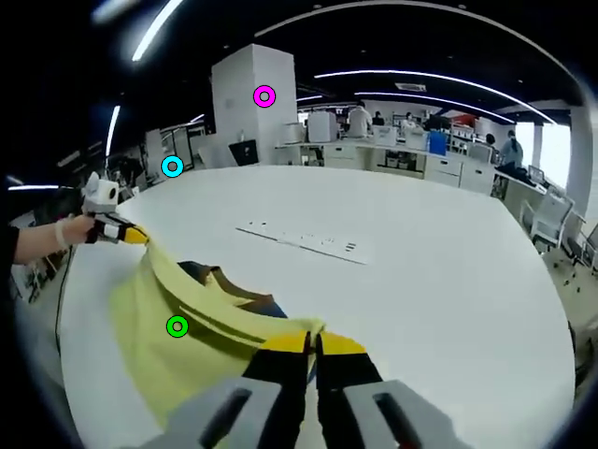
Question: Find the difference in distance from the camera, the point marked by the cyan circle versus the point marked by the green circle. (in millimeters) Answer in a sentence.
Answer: The depth gap between the point marked by the green circle and the farther point marked by the cyan circle is 4483 mm.

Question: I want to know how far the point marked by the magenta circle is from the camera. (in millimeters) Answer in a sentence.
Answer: The distance between the camera and the point marked by the magenta circle comes out to 2245 mm.

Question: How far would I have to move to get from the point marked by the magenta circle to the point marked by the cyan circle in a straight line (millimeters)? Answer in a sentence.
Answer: As the crow flies, the point marked by the magenta circle to the point marked by the cyan circle is 4297 mm.

